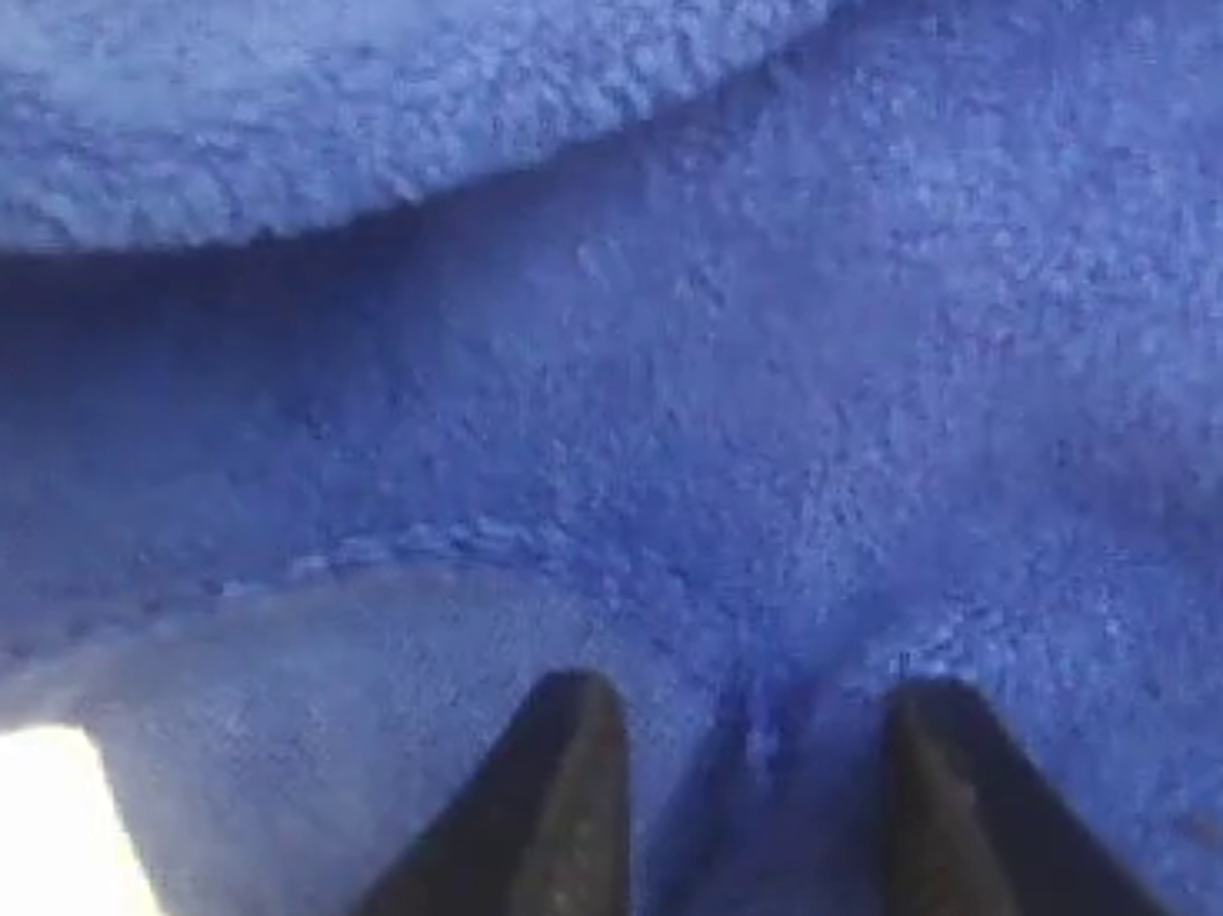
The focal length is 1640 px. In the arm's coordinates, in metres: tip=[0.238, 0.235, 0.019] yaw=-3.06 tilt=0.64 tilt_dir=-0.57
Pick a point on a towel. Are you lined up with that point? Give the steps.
Towel: at (1024, 144)
Going straight down, the gripper lands at: (745, 804)
Gap right in the picture ≈ 0.019 m
Gap up in the picture ≈ 0.048 m
Picture right, in the arm's axes = (cos(yaw), sin(yaw)) = (cos(-3.06), sin(-3.06)) = (-0.997, -0.082)
Picture up, in the arm's axes = (-sin(yaw), cos(yaw)) = (0.082, -0.997)
Move = gap right × picture right + gap up × picture up = 0.019 × (-0.997, -0.082) + 0.048 × (0.082, -0.997) = (-0.015, -0.049) m
Goal = tip + move = (0.238, 0.235) + (-0.015, -0.049) = (0.223, 0.186) m
Length of the move = √((-0.015)² + (-0.049)²) = 0.051 m
Lined up (within 0.02 m)? 0.051 ≥ 0.02, so no
